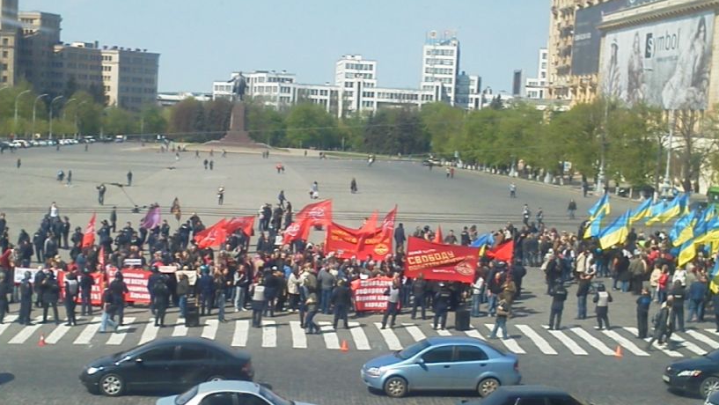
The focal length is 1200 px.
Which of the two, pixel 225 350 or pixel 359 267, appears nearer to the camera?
pixel 225 350

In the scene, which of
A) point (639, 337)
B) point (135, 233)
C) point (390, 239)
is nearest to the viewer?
point (639, 337)

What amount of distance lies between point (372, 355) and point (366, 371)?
12.4 feet

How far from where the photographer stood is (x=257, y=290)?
1049 inches

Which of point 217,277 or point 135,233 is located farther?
point 135,233

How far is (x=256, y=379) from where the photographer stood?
69.1 feet

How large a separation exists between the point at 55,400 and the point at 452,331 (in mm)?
10701

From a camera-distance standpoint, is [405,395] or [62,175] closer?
[405,395]

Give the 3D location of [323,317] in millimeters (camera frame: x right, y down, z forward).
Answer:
(-869, 2765, 28663)

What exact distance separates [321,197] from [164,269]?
39.9 meters

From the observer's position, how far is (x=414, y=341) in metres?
25.8

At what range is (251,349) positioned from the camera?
79.2 feet

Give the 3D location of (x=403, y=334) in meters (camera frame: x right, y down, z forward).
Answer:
(0.98, 2.95, 26.70)

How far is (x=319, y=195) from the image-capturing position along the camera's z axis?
228ft

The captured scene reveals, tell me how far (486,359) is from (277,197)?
4687 cm

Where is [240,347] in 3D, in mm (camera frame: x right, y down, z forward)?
(-2441, 2974, 24413)

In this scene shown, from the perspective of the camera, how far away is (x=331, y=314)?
2893 centimetres

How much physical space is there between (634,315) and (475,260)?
495 centimetres

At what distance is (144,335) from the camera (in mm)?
25476

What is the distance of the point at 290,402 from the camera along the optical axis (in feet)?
54.6

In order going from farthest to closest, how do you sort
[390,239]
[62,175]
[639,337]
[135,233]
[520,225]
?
[62,175], [520,225], [135,233], [390,239], [639,337]

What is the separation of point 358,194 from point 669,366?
52858 mm

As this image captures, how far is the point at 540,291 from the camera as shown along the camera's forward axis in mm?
34011
